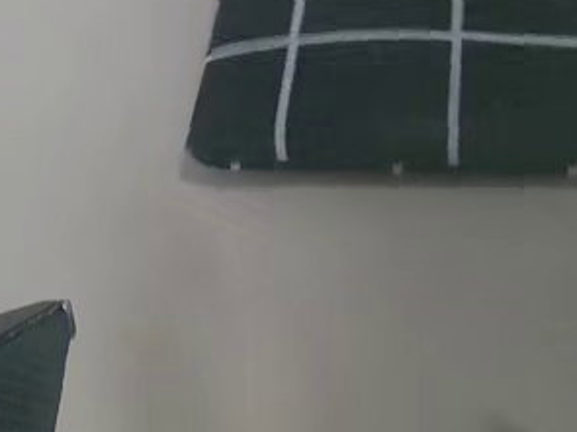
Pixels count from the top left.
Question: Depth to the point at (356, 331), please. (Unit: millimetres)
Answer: 135 mm.

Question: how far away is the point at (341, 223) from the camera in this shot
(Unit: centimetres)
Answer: 15.1 cm.

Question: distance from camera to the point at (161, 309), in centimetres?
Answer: 14.5 cm.

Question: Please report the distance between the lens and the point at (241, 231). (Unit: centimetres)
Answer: 15.4 cm.

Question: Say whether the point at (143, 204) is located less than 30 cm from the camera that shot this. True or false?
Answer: True.

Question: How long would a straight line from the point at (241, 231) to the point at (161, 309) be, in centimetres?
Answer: 2.3 cm.

